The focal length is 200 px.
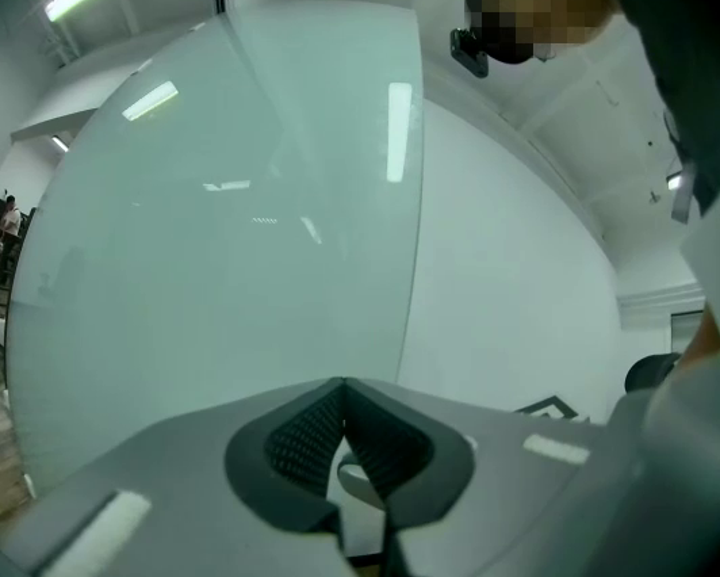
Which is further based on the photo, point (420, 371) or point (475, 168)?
point (475, 168)

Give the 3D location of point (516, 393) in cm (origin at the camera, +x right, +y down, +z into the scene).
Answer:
(65.9, 44.2, 70.3)

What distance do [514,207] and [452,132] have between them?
513 millimetres

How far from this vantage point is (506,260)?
2.579 feet

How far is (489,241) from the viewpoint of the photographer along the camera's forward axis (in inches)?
30.29

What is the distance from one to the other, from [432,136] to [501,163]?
51.1 centimetres

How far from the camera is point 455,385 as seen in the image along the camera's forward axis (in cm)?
62.1

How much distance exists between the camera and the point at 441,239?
0.69 meters

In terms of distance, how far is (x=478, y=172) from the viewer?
851 mm

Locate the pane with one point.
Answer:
(226, 236)

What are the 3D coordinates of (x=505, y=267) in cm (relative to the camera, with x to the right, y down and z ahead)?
(61.9, -8.4, 77.5)

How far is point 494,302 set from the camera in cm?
72.1

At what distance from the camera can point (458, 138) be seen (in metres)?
0.87

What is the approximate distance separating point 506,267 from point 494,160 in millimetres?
669

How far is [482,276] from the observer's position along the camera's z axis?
2.369ft

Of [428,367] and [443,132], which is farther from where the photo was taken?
[443,132]

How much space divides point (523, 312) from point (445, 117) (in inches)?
42.61
